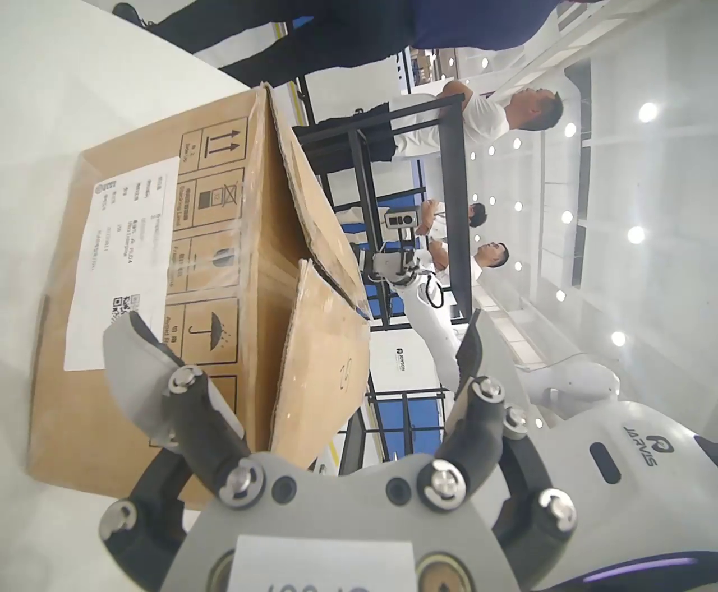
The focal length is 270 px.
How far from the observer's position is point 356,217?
9.557 feet

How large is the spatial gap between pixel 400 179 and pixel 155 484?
3.079 metres

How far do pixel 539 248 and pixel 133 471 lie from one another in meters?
7.049

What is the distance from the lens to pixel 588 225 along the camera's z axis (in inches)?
184.34

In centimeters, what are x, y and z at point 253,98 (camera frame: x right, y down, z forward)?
(-5.4, -12.2, 15.6)

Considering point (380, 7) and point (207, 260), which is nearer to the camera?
point (207, 260)

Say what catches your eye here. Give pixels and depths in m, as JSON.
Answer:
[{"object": "white paper label", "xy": [120, 263], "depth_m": 0.157}]

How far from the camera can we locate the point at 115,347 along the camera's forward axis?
0.265 ft

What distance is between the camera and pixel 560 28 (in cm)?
353.0

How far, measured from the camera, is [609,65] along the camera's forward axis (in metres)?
3.548

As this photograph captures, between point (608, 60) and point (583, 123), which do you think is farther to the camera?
point (583, 123)

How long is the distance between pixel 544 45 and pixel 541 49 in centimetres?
8.1

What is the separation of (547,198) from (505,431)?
6918 mm

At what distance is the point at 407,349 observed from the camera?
3548 millimetres

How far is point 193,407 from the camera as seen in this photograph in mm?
73

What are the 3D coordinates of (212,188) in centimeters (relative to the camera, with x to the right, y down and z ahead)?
(-7.5, -6.5, 15.2)

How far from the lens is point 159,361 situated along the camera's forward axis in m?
0.081

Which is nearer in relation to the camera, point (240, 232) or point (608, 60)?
point (240, 232)
